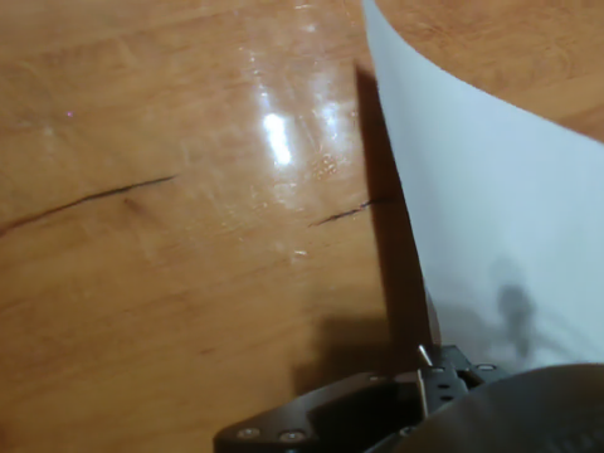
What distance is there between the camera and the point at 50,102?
41.1 cm

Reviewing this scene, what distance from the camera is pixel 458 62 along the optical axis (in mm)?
405

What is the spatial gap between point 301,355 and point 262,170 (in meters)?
0.138

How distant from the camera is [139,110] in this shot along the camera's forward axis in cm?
41.0

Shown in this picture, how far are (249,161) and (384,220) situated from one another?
0.349 feet

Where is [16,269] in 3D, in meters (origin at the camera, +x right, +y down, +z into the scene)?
(-0.199, 0.030, 0.415)

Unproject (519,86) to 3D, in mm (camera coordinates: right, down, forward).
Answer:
(158, -102, 406)

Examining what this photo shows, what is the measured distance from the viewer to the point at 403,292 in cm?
41.5

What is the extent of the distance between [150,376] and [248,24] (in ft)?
0.854

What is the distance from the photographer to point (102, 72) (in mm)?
409

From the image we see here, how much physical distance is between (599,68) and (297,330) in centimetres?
29.2

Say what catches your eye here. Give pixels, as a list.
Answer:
- blank white sheet [511, 239]

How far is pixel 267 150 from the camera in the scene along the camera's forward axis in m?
0.411

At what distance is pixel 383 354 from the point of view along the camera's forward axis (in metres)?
0.417

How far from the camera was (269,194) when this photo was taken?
1.352ft
